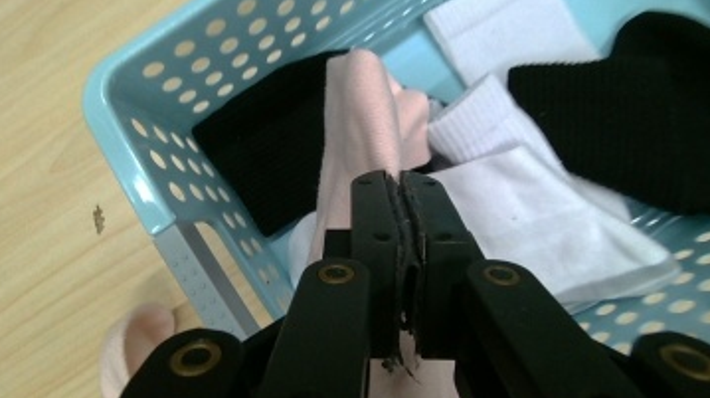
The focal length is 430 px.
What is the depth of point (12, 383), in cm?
23.2
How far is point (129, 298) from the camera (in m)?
0.234
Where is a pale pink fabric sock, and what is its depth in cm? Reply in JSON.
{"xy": [141, 329], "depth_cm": 22.1}
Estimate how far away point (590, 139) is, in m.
0.195
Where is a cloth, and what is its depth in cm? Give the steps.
Position in the image: (503, 26)
Opposite edges: (456, 70), (562, 4)
Span in the image = sqrt((562 - 456)**2 + (70 - 4)**2) = 125 px
Real span ~ 6.8 cm
Distance = focal length * real span / span in the image = 430 * 6.8 / 125 = 23.4 cm
